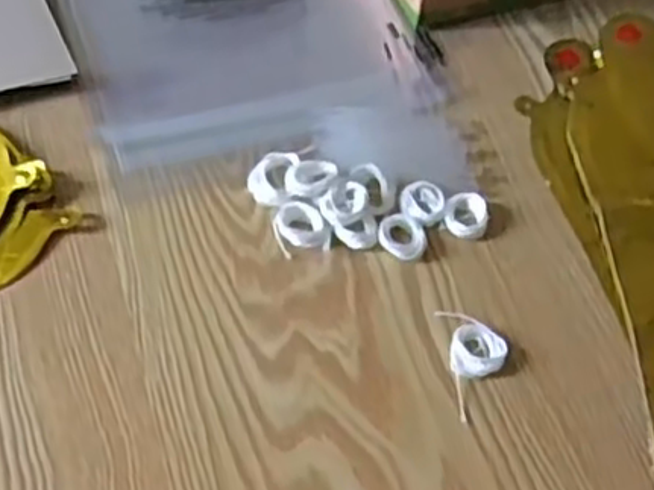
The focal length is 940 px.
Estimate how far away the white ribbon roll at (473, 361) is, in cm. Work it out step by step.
Edges: (440, 310), (468, 425)
Physical size ≈ 6.0 cm
Apparent size = sqrt((468 - 440)^2 + (425 - 310)^2) = 118 px
Depth = focal length * physical size / apparent size = 940 * 6.0 / 118 = 47.8 cm
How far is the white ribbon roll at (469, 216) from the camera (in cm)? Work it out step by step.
Edges: (467, 191), (467, 240)
Physical size ≈ 2.8 cm
Apparent size = 240 - 191 = 49 px
Depth = focal length * physical size / apparent size = 940 * 2.8 / 49 = 53.7 cm
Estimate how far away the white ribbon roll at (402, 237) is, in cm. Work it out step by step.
Edges: (377, 237), (427, 237)
Physical size ≈ 2.7 cm
Apparent size = 427 - 377 = 50 px
Depth = focal length * physical size / apparent size = 940 * 2.7 / 50 = 50.8 cm
